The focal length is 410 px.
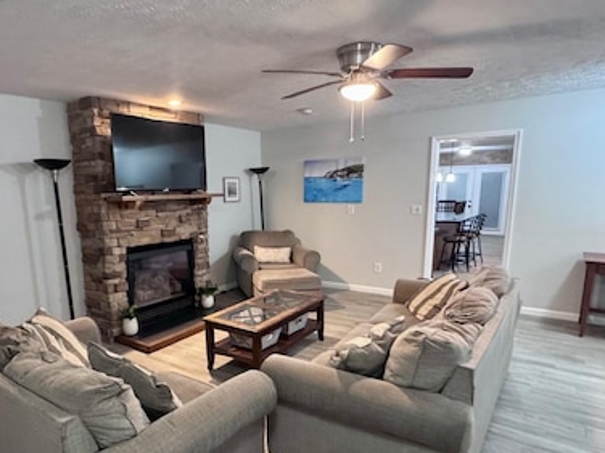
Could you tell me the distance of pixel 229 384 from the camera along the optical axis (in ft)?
5.69

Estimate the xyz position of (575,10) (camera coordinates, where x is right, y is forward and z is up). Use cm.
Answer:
(136, 245, 108)

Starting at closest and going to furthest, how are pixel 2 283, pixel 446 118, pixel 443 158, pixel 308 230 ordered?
1. pixel 2 283
2. pixel 446 118
3. pixel 308 230
4. pixel 443 158

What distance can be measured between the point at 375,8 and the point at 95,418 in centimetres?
219

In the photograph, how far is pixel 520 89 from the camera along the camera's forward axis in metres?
4.37

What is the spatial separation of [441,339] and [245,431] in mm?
944

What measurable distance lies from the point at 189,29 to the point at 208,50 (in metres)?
0.35

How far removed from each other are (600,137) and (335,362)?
4018 millimetres

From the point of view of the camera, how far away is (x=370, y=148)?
5683 millimetres

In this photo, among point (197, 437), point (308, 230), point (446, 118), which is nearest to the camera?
point (197, 437)

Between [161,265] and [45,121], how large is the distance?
72.0 inches

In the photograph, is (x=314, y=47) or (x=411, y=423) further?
(x=314, y=47)

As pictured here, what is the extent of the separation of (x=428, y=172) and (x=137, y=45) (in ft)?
12.6

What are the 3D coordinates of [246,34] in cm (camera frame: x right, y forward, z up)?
(-33, 240, 106)

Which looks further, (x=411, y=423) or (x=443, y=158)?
(x=443, y=158)

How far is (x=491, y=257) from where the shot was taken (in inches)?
345

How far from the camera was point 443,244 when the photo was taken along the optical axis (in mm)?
7421

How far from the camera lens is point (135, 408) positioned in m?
1.35

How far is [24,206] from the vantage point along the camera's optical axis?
11.3 feet

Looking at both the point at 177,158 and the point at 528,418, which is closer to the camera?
the point at 528,418

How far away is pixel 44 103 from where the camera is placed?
11.7ft

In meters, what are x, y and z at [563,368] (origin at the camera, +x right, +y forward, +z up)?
(2.03, 3.51, -1.15)

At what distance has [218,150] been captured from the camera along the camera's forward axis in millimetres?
5623
